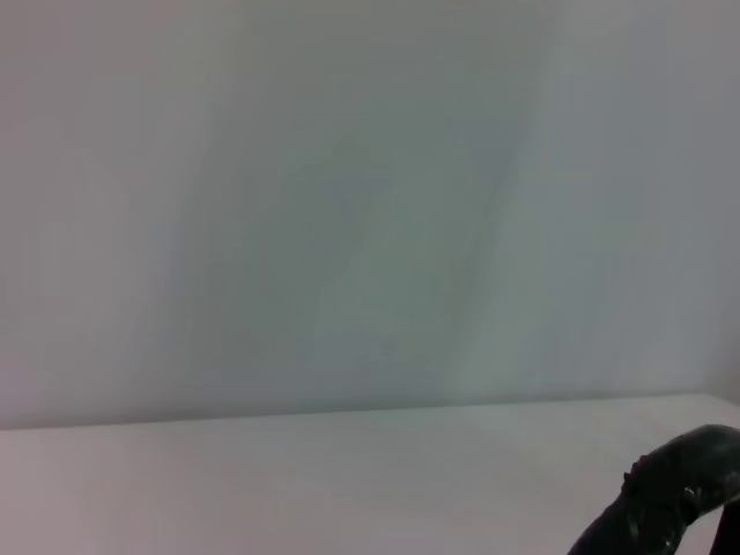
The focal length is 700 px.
Given point (x=636, y=31) and point (x=208, y=149), the farther one from the lens is point (x=636, y=31).
Of point (x=200, y=271) and point (x=720, y=22), the one with the larger depth is point (x=720, y=22).
Comparing point (x=214, y=468) with point (x=327, y=371), the nearer to the camera is point (x=214, y=468).
Point (x=665, y=19) appears at a camera distance of 59.1 centimeters.
